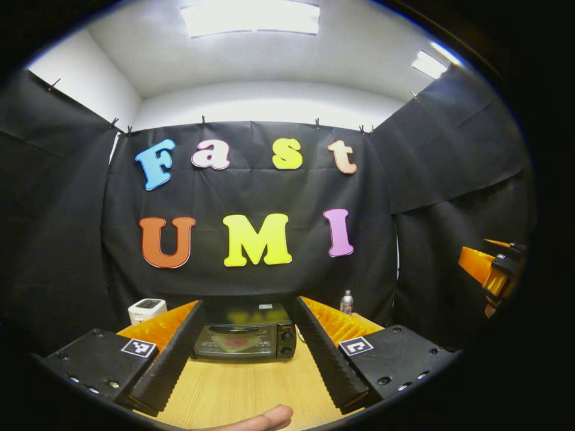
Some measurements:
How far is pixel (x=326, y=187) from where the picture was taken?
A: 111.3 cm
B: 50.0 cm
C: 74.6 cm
A
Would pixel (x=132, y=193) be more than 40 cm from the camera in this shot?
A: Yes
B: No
A
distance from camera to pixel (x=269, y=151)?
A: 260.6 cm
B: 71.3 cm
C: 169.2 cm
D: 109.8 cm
D
